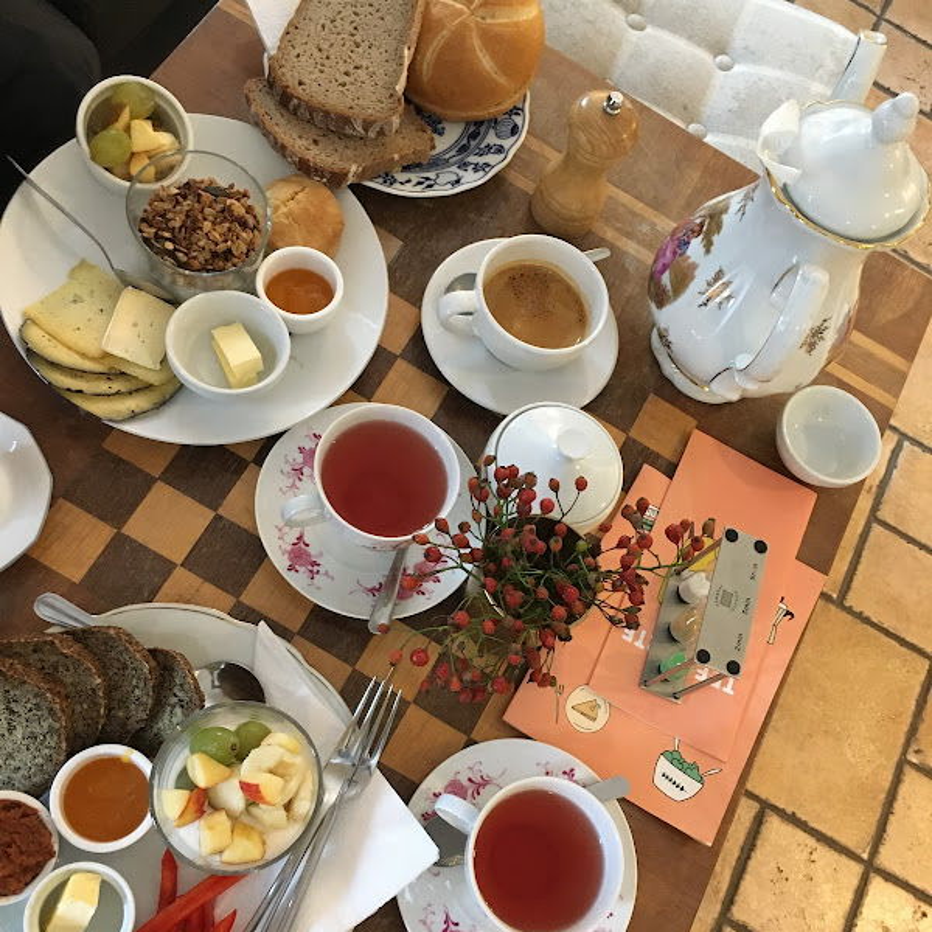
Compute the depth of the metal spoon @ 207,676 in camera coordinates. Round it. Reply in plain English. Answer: Looking through the camera, the metal spoon @ 207,676 is about 86 cm away.
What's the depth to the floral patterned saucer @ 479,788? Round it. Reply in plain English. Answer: The photo places the floral patterned saucer @ 479,788 at a depth of 88 cm.
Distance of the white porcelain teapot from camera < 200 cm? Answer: Yes.
